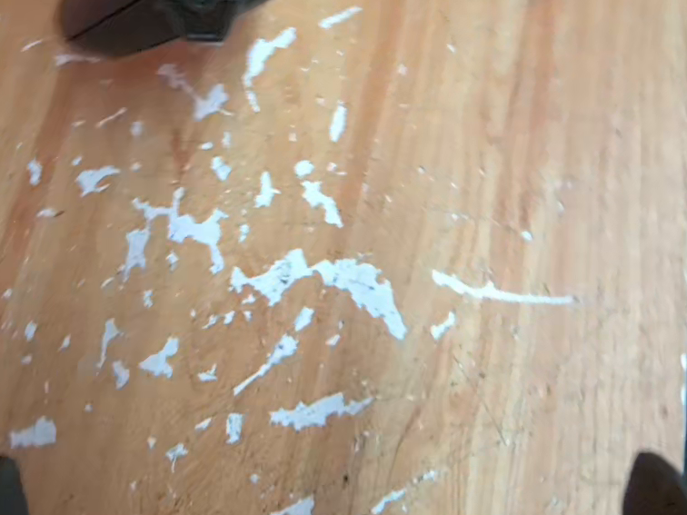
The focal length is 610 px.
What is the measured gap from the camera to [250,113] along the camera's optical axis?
259mm

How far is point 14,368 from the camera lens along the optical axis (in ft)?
0.83

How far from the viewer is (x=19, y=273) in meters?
0.26

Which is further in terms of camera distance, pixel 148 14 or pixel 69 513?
pixel 69 513

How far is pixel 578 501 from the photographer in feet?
0.74

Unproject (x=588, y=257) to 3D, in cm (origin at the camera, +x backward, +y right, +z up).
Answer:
(-23.5, 9.0, 0.2)

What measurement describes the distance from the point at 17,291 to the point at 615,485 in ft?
0.78

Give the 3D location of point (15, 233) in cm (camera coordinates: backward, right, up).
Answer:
(-26.2, -14.3, 1.1)

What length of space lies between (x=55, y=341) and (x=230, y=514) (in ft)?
0.31

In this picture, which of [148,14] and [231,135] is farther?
[231,135]

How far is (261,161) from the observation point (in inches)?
10.03

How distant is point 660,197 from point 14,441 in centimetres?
26.3

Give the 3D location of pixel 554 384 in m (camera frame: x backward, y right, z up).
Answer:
(-0.230, 0.074, -0.039)

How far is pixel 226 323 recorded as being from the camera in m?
0.25

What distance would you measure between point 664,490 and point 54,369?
0.736 feet

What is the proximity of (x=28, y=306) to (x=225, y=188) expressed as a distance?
0.09 m

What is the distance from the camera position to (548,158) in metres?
0.24

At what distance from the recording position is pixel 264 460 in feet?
0.78

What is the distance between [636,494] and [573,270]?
0.14m

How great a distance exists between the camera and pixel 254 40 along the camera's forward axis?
0.26 m

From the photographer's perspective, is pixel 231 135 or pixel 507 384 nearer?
pixel 507 384
